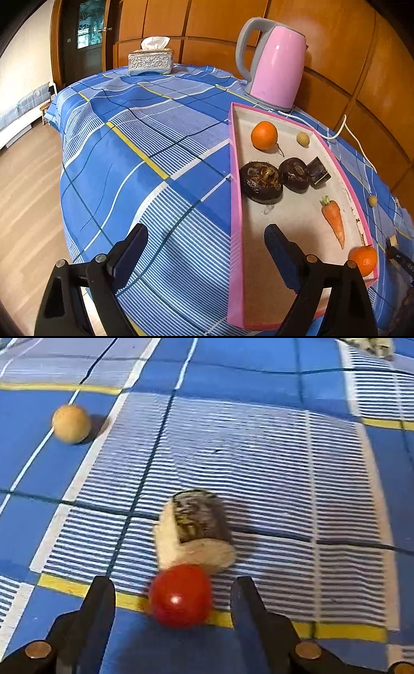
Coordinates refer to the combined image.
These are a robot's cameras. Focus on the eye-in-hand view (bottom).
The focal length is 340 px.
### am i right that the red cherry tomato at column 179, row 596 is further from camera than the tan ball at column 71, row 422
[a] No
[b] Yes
[a] No

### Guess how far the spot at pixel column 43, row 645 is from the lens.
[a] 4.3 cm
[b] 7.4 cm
[b] 7.4 cm

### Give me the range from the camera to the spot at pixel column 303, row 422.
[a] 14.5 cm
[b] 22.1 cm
[b] 22.1 cm

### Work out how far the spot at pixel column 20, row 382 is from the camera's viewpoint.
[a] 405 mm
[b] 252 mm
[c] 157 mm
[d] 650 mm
[b] 252 mm

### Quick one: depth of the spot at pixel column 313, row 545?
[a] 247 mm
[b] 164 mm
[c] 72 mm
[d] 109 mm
[b] 164 mm

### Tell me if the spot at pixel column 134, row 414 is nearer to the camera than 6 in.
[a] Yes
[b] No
[b] No

